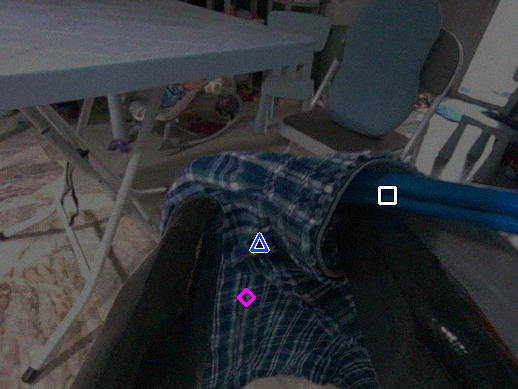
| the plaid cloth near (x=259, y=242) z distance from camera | 9.6cm |
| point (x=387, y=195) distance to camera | 7.8cm |
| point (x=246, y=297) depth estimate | 11.5cm |
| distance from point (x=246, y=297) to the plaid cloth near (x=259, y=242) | 3.0cm |
